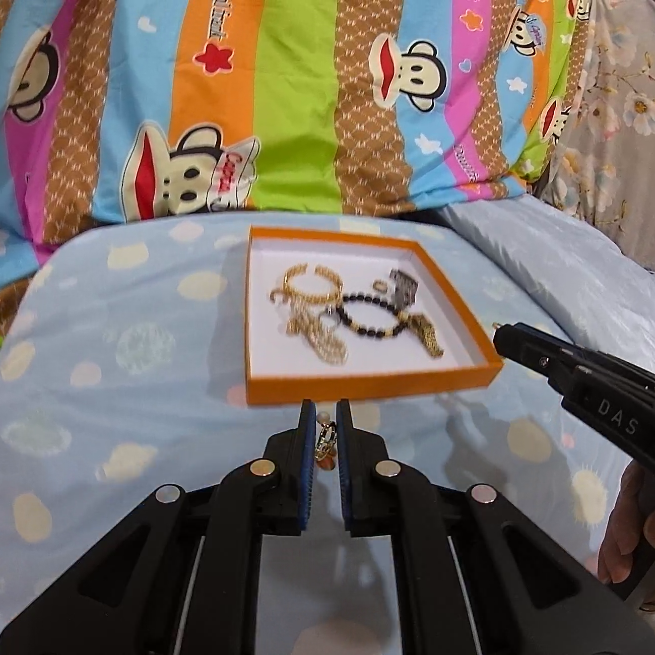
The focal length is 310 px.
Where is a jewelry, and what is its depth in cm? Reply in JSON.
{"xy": [320, 337], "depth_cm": 25.1}
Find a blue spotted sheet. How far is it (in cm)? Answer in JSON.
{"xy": [113, 394], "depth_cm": 18.0}
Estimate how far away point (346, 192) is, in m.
0.479
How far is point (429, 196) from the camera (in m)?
0.518
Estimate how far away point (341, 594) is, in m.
0.122
